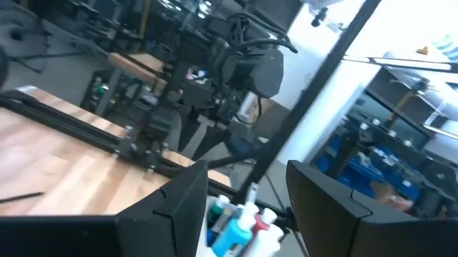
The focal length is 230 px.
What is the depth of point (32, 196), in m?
0.425
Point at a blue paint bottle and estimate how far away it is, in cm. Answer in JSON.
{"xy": [236, 235], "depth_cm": 42.6}
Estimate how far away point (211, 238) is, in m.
0.548
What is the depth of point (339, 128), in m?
4.707
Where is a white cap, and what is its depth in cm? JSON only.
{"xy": [269, 216], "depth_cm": 49.5}
